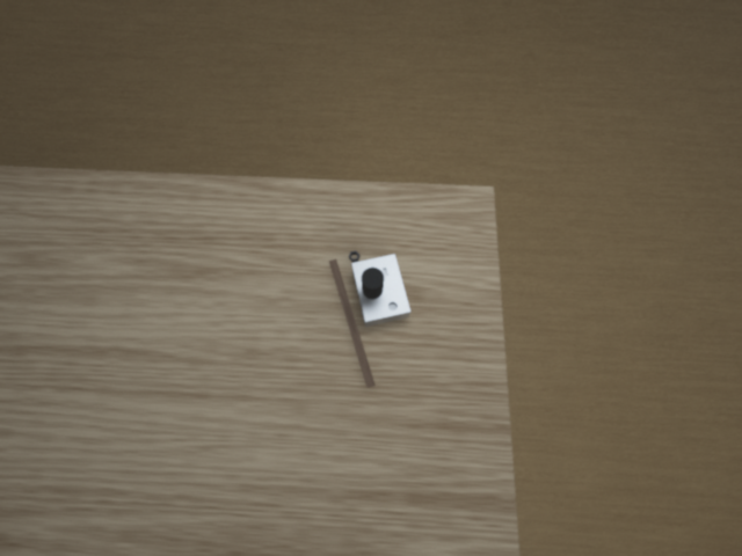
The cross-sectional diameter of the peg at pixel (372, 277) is 3 cm.
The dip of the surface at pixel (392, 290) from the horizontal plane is 0°.
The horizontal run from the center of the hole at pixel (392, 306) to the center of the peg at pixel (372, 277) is 4 cm.
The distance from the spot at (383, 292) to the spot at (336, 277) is 8 cm.
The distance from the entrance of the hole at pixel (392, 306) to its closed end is 1 cm.
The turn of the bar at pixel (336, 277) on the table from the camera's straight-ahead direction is 17°.
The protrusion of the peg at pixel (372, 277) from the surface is 5 cm.
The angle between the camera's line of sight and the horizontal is 70°.
